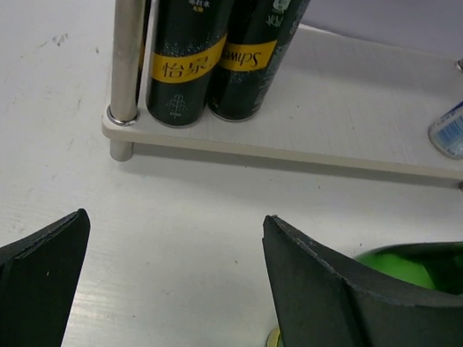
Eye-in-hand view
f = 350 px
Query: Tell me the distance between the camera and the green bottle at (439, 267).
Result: ~22.8 cm
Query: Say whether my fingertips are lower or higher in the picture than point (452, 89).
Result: lower
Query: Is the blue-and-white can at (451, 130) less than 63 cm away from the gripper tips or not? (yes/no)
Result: yes
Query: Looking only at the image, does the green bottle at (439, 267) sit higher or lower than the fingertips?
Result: lower
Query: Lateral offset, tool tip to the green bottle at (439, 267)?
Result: right: 17.3 cm
